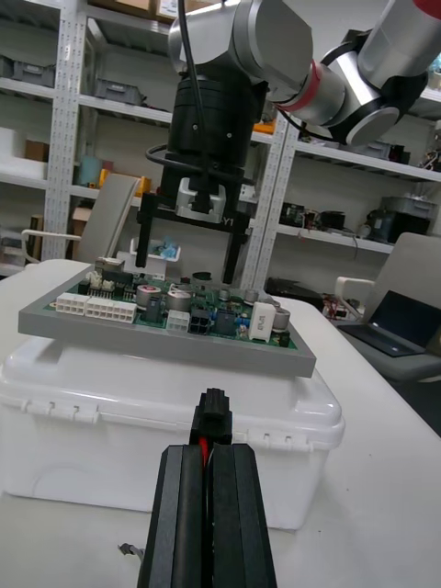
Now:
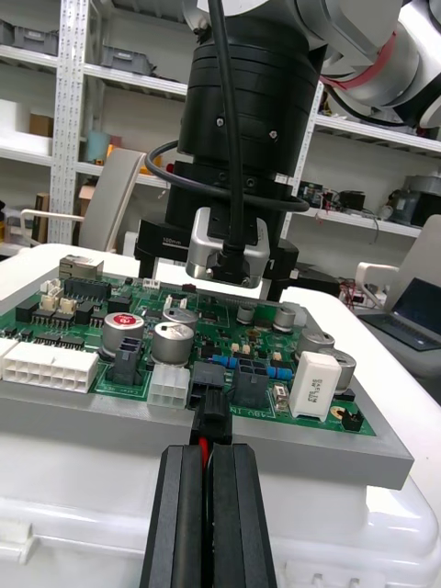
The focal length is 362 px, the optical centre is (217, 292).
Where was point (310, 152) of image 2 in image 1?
[291, 176]
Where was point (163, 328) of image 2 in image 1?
[173, 292]
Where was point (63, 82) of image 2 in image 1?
[59, 111]
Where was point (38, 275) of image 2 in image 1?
[49, 284]
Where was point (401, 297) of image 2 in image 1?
[378, 308]
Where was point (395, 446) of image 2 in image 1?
[306, 353]
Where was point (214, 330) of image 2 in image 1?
[203, 302]
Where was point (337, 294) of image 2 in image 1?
[320, 308]
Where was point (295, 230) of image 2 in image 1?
[279, 248]
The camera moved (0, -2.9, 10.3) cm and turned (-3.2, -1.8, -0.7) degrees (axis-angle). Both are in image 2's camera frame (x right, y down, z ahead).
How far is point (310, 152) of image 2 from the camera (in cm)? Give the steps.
Same point in image 1: (291, 176)
Lens distortion: small
With the camera's turn undone = (291, 176) rotated by (3.2, 1.8, 0.7) degrees = (306, 153)
Disparity in x = 306 - 310 = -4 px, too small to triangulate
Depth ≈ 286.9 cm
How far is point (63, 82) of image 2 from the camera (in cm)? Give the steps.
Same point in image 1: (59, 111)
Lens distortion: small
With the camera's turn undone = (59, 111) rotated by (3.2, 1.8, 0.7) degrees = (70, 86)
Disparity in x = 70 - 63 = 7 px, too small to triangulate
Depth ≈ 217.0 cm
